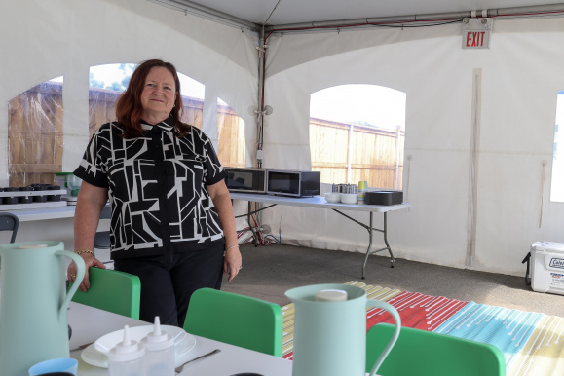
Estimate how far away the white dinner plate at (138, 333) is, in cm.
122.8
